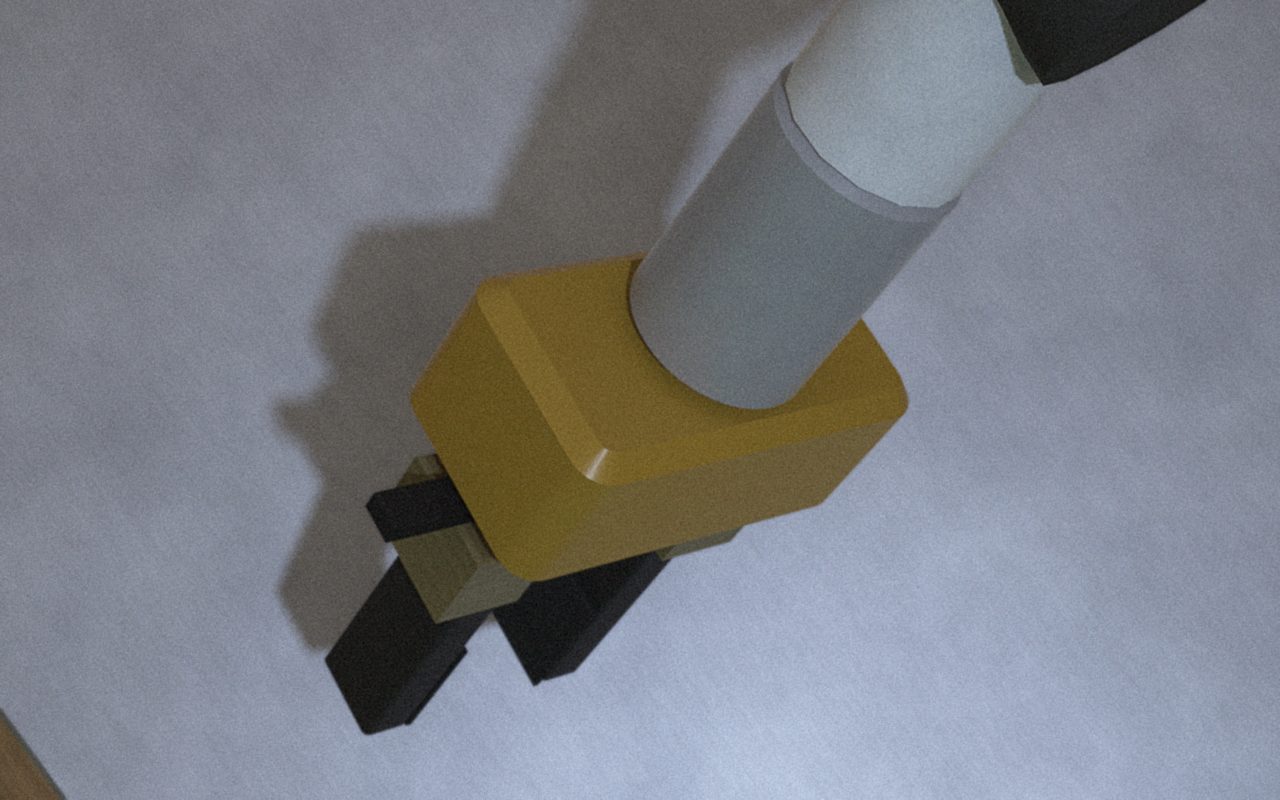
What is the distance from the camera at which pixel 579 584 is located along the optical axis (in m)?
0.571

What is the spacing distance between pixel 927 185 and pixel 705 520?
10.6 cm

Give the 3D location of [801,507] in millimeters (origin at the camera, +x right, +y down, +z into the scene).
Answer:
(38, 25, 528)

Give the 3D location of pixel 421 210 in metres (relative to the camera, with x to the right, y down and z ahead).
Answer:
(-0.068, -0.059, 0.708)

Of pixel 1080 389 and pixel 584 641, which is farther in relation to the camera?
pixel 1080 389

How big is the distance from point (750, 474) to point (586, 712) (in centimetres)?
21.8

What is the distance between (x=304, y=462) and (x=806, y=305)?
0.927ft

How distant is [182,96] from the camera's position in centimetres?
70.9

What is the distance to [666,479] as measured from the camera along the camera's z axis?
0.466m

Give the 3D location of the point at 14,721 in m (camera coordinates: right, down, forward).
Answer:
(-0.187, 0.096, 0.680)

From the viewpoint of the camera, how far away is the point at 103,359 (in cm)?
69.6

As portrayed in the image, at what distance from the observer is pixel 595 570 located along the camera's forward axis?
1.859ft

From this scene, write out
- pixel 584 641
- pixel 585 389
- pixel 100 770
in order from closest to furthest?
pixel 585 389
pixel 584 641
pixel 100 770

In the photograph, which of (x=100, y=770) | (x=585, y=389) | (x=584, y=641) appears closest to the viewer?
(x=585, y=389)

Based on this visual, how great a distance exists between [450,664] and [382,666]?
0.016 meters

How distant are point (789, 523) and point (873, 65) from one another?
30.3 centimetres

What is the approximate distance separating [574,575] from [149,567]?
17.6 cm

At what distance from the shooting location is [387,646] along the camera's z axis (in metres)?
0.540

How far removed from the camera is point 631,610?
69.5cm

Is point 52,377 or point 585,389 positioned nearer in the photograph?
point 585,389

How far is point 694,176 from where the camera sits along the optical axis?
0.715 meters

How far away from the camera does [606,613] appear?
0.571 meters
